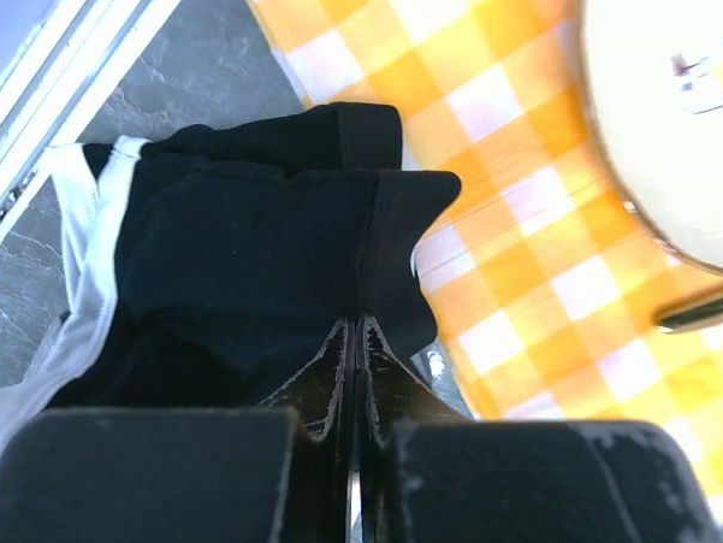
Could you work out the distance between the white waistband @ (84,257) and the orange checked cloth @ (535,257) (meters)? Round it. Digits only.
0.21
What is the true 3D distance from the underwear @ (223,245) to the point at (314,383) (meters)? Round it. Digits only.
0.13
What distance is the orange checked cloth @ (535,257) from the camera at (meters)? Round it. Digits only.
0.22
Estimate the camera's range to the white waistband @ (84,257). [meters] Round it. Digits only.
0.22
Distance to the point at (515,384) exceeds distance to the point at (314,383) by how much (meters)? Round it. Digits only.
0.15
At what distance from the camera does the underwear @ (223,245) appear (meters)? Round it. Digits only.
0.21
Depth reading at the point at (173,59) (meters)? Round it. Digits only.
0.22
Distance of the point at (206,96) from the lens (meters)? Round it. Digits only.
0.22
